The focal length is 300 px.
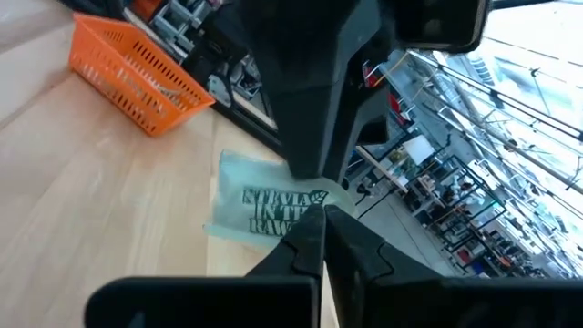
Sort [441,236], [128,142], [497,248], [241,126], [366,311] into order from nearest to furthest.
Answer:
[366,311]
[128,142]
[241,126]
[497,248]
[441,236]

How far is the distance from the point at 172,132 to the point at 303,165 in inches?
13.13

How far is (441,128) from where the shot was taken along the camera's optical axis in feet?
14.35

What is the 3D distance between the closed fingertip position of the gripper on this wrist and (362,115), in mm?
74

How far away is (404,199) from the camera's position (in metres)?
4.79

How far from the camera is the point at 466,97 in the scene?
4.23 metres

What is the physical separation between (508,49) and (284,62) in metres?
4.33

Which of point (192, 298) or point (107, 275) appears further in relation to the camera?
point (107, 275)

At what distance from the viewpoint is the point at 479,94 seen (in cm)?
410.9

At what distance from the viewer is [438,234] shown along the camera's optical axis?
427.9 centimetres

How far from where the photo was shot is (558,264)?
352.2cm

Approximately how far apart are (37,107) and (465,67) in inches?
190.60

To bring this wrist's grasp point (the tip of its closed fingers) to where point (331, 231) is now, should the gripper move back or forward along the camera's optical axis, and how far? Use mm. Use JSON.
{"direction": "back", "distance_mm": 22}

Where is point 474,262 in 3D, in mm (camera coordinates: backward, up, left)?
(-3980, -1321, -2465)

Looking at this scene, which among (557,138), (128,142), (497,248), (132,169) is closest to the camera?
(132,169)

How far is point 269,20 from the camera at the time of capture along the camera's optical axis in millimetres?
120

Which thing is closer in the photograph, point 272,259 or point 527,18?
point 272,259

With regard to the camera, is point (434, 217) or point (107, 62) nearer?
point (107, 62)

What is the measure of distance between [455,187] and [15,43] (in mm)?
4780

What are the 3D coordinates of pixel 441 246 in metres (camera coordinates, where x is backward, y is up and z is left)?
(-4.234, -1.165, -2.142)

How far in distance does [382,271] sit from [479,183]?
188.59 inches

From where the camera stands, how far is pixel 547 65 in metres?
3.10

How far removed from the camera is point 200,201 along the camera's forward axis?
33.9 cm

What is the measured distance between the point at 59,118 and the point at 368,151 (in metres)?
2.53

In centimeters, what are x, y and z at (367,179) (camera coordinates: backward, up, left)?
(-312.2, -14.1, -78.9)

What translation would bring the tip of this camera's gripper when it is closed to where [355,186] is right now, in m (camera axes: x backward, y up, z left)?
(-3.062, -0.203, -0.664)

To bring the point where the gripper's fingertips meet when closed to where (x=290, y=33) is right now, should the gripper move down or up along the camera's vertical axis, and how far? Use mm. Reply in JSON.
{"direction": "up", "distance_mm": 72}
